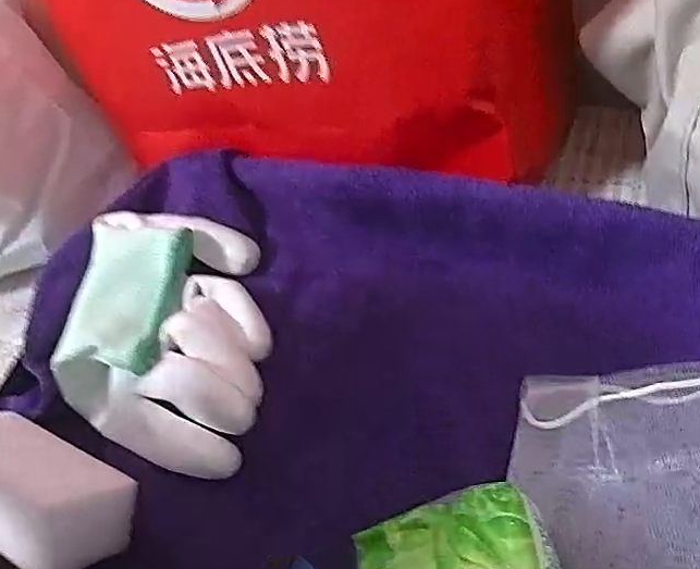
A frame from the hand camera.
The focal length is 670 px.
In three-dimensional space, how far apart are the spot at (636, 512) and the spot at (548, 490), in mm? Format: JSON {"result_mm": 29}
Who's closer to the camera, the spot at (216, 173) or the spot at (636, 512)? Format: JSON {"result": "spot at (636, 512)"}
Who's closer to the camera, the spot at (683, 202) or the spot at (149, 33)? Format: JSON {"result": "spot at (683, 202)"}
